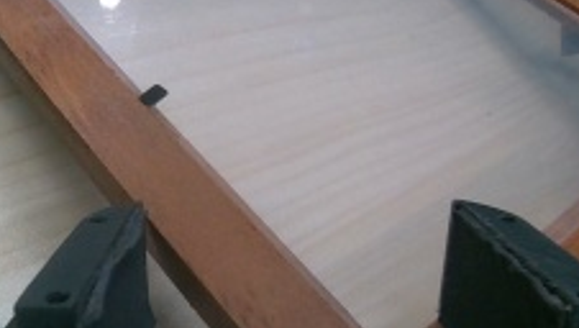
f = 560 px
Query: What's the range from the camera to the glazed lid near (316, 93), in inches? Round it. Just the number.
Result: 8
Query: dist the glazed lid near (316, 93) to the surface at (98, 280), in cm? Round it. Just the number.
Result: 14
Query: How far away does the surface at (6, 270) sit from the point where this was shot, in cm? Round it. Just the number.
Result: 12
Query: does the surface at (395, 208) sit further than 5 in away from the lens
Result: yes
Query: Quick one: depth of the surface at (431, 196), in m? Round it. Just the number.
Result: 0.18
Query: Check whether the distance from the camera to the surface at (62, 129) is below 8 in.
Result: yes
